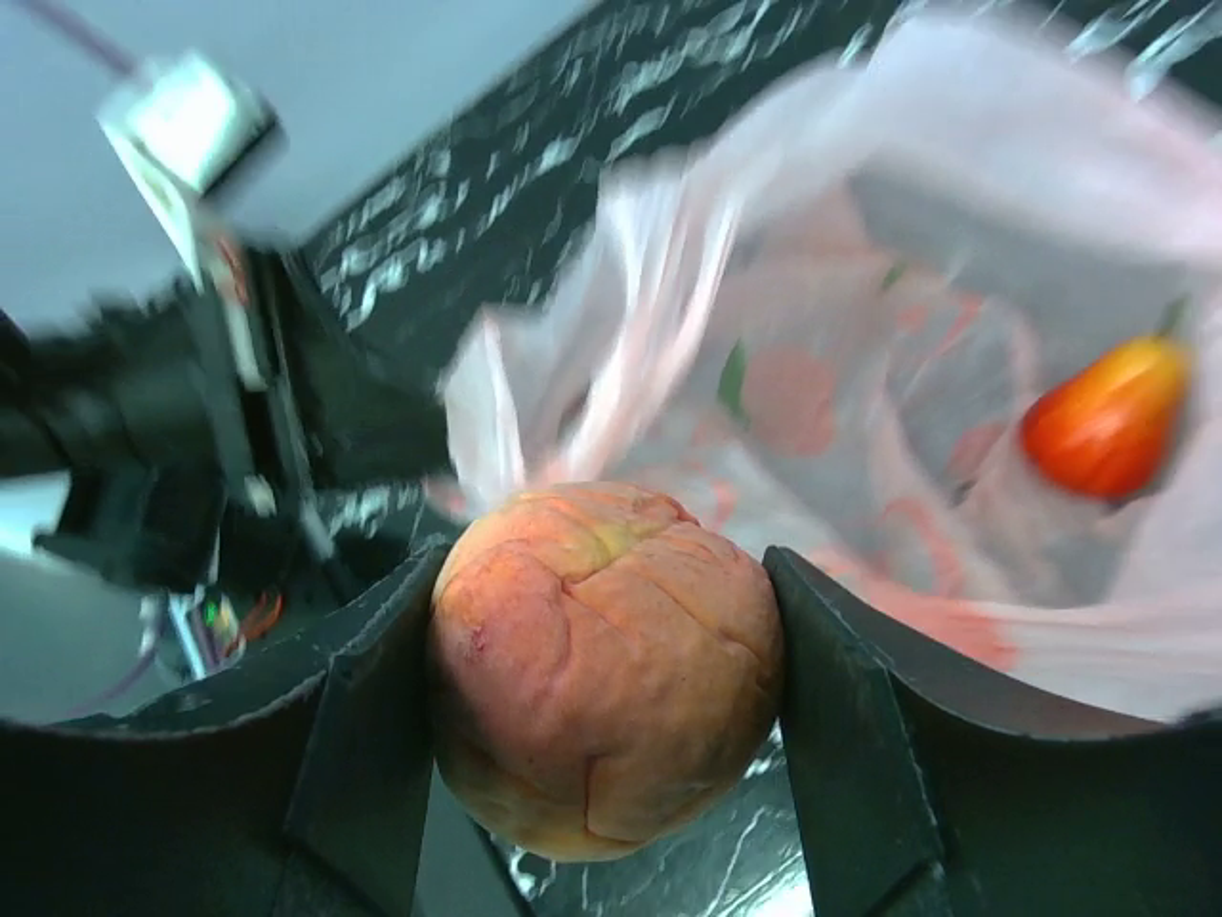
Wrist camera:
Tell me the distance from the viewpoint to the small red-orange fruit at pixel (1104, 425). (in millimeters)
roughly 371 millimeters
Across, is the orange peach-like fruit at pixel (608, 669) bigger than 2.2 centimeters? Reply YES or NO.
YES
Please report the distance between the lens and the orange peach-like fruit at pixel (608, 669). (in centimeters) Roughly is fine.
roughly 11 centimeters
